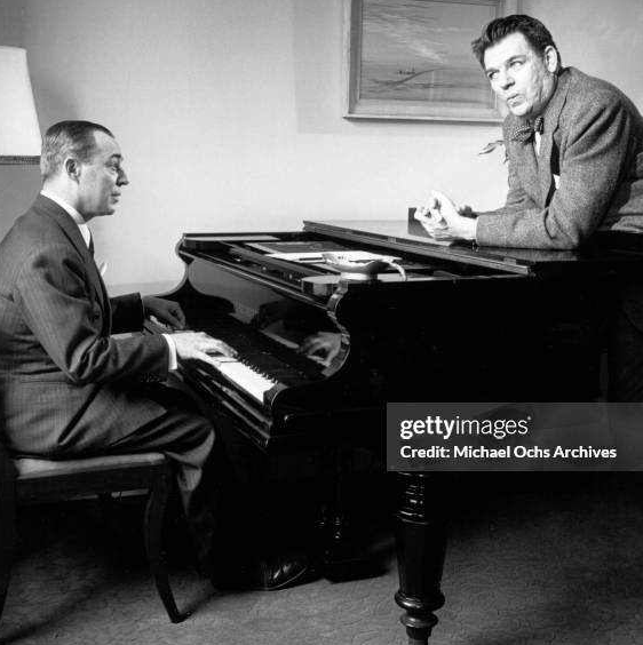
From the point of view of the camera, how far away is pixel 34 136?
9.41ft

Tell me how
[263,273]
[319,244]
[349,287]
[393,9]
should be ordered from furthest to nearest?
1. [393,9]
2. [319,244]
3. [263,273]
4. [349,287]

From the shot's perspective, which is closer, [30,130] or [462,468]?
[462,468]

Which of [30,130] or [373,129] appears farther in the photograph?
[373,129]

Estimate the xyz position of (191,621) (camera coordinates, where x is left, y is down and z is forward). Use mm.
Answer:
(367, 846, 2498)

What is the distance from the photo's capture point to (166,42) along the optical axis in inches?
135

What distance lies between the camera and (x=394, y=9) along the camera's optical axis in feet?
12.0

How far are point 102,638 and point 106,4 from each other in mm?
2267

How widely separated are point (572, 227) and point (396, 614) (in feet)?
3.97

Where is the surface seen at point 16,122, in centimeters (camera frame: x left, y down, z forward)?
(98, -64, 282)

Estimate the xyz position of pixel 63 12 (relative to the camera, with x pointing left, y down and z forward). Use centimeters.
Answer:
(95, -115, 326)

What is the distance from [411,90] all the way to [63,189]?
1.86m

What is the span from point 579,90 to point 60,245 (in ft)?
4.82

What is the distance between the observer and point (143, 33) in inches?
133

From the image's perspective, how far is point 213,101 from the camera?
11.6 ft

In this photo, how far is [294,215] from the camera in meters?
3.74

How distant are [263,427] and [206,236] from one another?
1231mm

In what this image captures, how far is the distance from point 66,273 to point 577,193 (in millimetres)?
1349

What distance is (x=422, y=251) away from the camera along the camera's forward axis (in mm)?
2543

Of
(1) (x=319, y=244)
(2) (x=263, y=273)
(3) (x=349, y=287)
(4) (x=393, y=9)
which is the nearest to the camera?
(3) (x=349, y=287)

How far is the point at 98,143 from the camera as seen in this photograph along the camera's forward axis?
7.91ft

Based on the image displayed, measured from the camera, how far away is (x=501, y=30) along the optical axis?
2.61 m

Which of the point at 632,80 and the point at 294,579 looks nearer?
the point at 294,579
